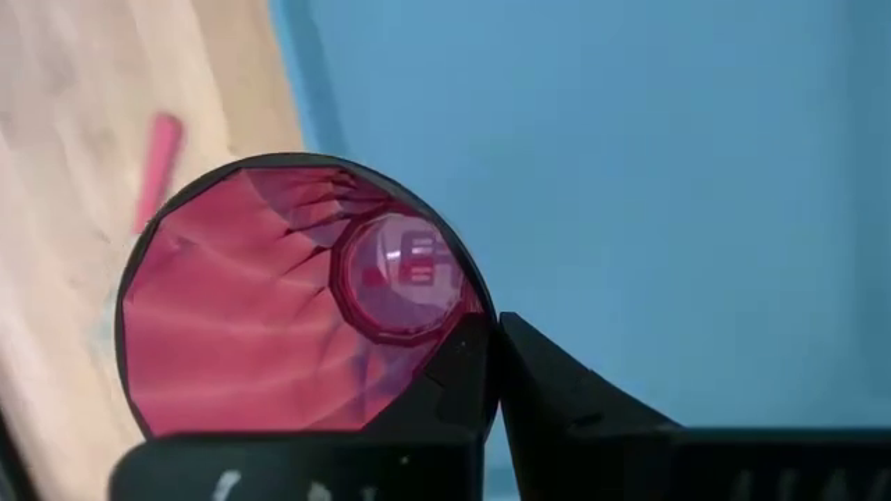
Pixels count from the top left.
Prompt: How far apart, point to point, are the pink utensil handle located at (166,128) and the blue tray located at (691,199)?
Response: 38.4 centimetres.

